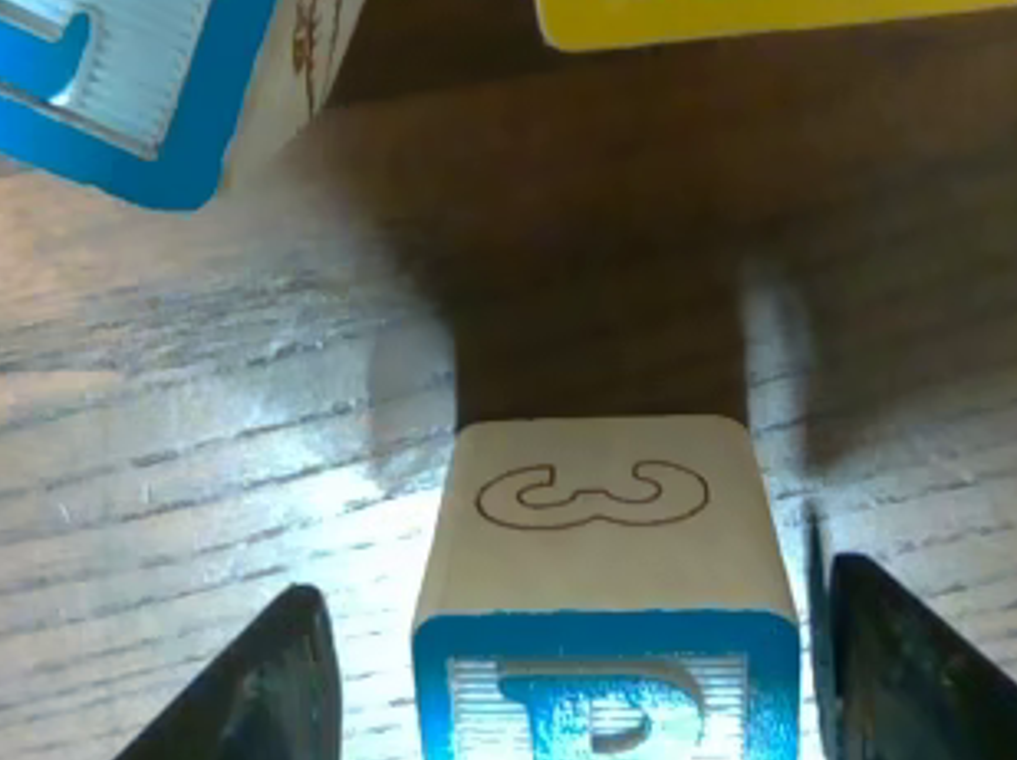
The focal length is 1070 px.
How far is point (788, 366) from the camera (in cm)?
10.4
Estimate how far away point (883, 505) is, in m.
0.110
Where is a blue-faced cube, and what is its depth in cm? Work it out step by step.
Position in the image: (607, 630)
Edge pixels: (416, 644), (798, 644)
Apparent size = 798 - 416 = 382 px
Physical size ~ 2.8 cm
Distance from the camera = focal length * physical size / apparent size = 1070 * 2.8 / 382 = 7.8 cm
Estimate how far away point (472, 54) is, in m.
0.095
